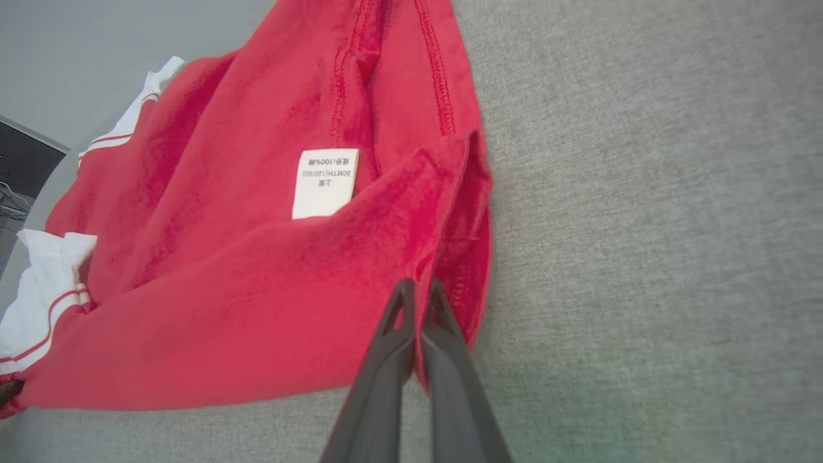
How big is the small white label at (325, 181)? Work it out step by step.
Actual size ≈ 2.8 cm
Opposite edges: (321, 215), (330, 149)
Size in pixels = √((330 - 321)² + (215 - 149)²) = 67 px
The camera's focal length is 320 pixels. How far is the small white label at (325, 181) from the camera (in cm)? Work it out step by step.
Distance from the camera = focal length × actual size / size in pixels = 320 × 2.8 / 67 = 13.4 cm
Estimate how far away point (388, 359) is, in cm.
7.2
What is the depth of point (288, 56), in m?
0.17
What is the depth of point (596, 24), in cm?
12.2
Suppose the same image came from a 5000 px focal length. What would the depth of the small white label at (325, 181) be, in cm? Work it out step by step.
Distance from the camera = focal length × actual size / size in pixels = 5000 × 2.8 / 67 = 209.0 cm
